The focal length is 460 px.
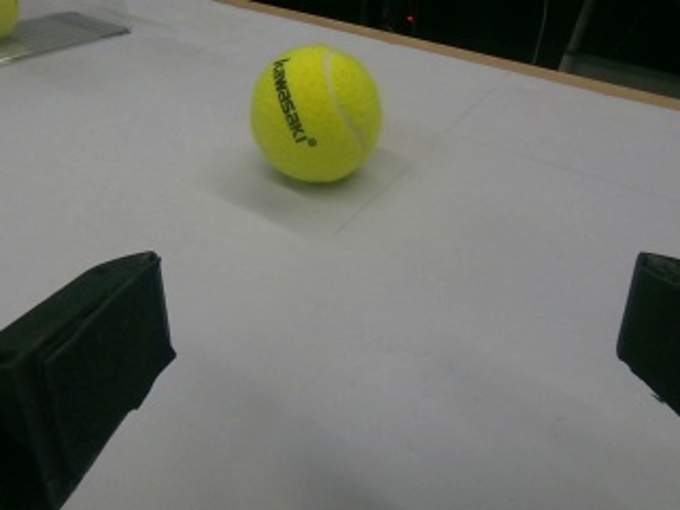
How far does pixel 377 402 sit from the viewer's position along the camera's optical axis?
14.9cm

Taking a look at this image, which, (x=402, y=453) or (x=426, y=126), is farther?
(x=426, y=126)

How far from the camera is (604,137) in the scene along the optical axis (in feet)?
1.009

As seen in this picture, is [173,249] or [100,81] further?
[100,81]

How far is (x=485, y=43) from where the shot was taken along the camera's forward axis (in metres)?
1.502

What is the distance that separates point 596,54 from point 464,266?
4.917 feet

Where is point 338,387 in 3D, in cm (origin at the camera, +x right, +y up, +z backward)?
(0.0, -4.4, -15.3)

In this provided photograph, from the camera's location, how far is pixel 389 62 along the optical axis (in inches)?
15.69

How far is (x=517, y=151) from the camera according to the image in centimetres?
28.5

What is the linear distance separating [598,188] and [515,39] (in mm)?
1418

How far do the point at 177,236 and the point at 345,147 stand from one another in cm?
8.6

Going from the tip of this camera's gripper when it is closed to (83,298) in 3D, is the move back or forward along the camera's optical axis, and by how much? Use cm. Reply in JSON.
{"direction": "back", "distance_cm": 4.2}

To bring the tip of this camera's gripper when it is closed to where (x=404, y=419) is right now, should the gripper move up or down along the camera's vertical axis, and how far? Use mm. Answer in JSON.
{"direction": "down", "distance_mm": 45}

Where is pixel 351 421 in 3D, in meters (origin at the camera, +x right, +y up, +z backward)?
(0.004, -0.052, -0.144)

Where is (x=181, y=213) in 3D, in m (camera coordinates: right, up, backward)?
(-0.075, 0.020, -0.222)

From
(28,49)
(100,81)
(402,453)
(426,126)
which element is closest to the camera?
(402,453)

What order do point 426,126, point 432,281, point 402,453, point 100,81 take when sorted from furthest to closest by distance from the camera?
point 100,81
point 426,126
point 432,281
point 402,453

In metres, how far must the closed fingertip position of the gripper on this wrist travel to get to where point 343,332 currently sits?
0.063

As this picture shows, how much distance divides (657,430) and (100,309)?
16.5 cm

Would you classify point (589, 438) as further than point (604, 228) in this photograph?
No

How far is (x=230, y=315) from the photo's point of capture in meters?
0.175

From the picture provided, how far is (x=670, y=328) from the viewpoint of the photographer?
77mm

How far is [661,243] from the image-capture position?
0.721 feet

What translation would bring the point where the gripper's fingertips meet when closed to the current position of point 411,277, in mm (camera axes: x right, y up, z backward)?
(18, -3, -82)

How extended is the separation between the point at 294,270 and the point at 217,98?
0.187 metres

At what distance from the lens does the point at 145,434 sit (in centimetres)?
13.8

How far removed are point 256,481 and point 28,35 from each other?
44.5 centimetres
